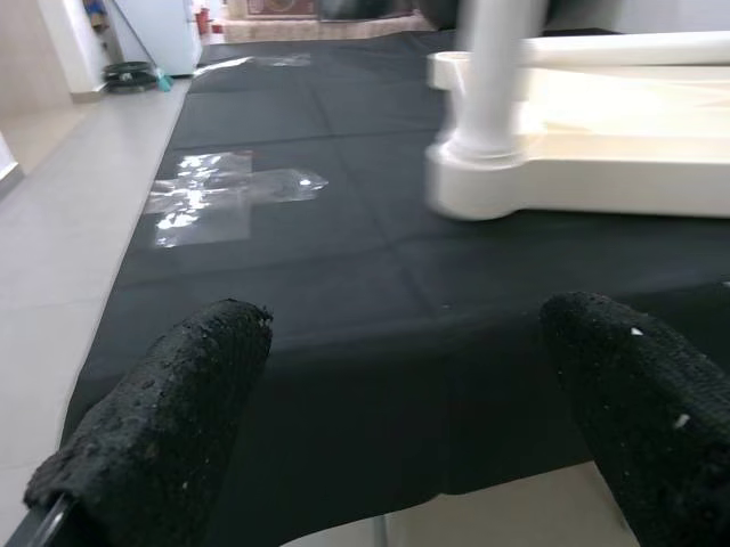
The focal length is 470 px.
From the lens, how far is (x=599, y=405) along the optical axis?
77 millimetres

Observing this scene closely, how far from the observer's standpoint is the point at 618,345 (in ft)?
0.242

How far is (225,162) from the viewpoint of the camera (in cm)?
33.4

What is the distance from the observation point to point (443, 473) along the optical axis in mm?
213

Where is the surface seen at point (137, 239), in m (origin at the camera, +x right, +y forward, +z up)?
(-0.124, 0.250, 0.019)

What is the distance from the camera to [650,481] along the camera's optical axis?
2.57 inches

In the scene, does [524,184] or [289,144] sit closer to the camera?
[524,184]

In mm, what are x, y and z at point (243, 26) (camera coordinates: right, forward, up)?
(-248, 919, 495)

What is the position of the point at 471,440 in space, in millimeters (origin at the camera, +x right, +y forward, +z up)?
(47, 208, -75)

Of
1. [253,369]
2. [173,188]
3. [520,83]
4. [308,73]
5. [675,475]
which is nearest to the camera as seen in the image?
[675,475]

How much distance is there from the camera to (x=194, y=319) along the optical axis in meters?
0.078

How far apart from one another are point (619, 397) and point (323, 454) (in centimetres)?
14.8

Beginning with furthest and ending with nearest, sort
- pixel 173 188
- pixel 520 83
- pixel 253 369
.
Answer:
pixel 173 188 > pixel 520 83 > pixel 253 369

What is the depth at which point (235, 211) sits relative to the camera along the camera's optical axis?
0.272 meters

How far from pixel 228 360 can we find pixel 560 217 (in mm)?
223

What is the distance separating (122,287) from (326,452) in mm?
120

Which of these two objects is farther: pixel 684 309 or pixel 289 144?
pixel 289 144

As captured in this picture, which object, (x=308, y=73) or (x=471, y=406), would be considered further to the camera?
(x=308, y=73)

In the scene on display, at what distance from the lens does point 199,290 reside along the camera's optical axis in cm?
21.0

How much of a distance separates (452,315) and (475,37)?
13.6 cm

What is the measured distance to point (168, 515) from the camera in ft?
0.195

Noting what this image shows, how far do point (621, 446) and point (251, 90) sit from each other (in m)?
0.511

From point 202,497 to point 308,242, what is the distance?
0.181 metres
